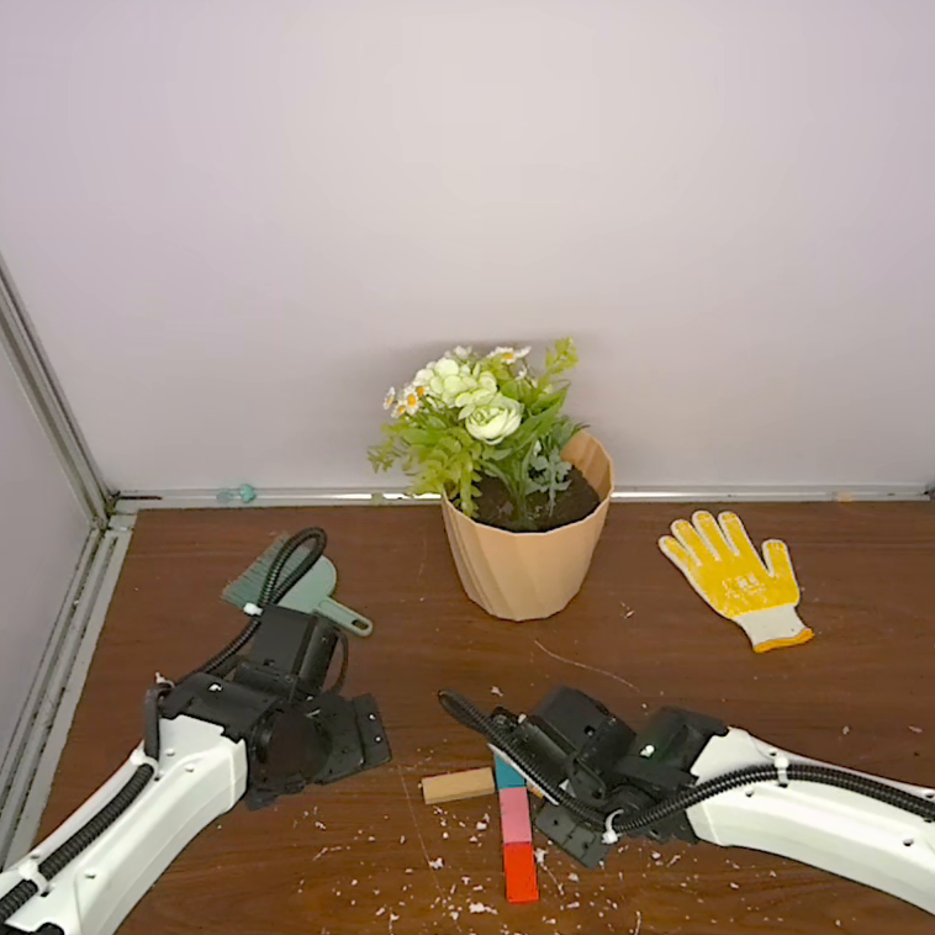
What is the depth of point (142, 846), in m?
0.506
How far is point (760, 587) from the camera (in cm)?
113.1
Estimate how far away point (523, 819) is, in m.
0.922
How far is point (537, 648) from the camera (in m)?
1.079
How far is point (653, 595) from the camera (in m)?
1.133
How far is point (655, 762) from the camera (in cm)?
59.8
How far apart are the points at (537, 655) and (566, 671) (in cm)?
4.0
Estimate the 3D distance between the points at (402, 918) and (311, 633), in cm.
34.6
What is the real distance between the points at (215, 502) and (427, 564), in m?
0.334
